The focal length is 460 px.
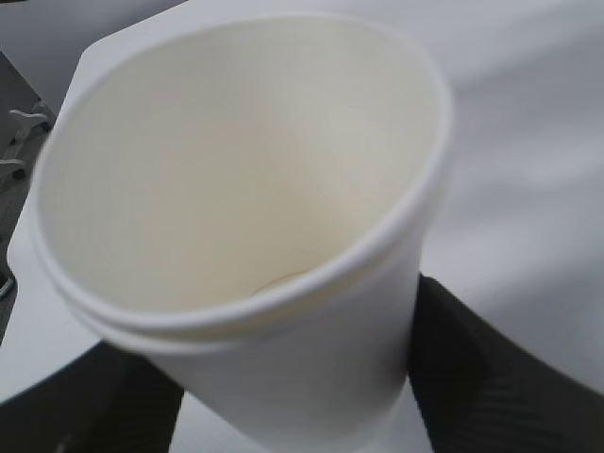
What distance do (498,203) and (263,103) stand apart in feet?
0.578

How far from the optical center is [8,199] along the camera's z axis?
1.684 metres

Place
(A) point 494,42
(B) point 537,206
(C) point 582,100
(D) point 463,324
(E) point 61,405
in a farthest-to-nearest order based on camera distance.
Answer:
(A) point 494,42, (C) point 582,100, (B) point 537,206, (D) point 463,324, (E) point 61,405

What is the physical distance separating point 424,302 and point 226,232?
58mm

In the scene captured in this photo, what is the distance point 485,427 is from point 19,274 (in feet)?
1.160

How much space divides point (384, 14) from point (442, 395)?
42.0 centimetres

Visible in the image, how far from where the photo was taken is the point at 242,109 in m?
0.112

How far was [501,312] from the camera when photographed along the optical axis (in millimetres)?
203

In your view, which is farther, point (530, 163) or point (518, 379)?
point (530, 163)

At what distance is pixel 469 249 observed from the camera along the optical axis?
0.757 feet

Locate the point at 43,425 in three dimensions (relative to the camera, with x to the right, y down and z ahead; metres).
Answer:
(-0.036, 0.030, 0.065)

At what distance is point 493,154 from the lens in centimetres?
27.2

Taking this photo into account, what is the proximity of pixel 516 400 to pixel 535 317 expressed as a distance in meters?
0.142

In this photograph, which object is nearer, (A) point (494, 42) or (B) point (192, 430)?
(B) point (192, 430)

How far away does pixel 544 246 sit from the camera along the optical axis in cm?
21.9

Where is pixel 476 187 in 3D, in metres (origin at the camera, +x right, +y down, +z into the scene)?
(0.096, -0.012, 0.258)

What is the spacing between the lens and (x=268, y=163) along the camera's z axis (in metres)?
0.124

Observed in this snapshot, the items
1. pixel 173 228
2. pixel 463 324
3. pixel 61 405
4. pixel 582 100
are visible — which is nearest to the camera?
pixel 61 405

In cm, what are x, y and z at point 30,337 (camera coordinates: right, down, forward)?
(-17.0, 8.0, 29.1)

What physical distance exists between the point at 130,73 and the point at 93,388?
63mm

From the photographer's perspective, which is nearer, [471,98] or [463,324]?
[463,324]

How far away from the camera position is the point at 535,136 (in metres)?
0.271

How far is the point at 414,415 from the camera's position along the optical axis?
0.604 ft
